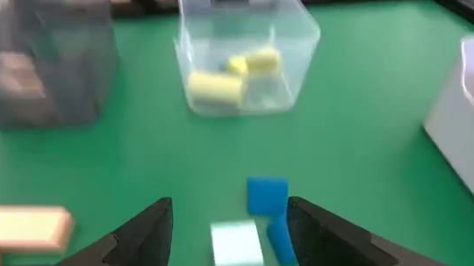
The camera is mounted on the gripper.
Is the blue block near (267, 189) less than 68 millimeters from the gripper's fingertips? Write 1 for yes and 0 for no.
Answer:
0
Along the gripper's pointing direction, how far is the fingertip plane from the yellow block near (212, 87) in millimeters?
Answer:
Roughly 208 millimeters
In the gripper's frame of reference, is the yellow block near (212, 87) up or down from the jaws' axis, and how much in millimeters?
Answer:
22 millimeters up
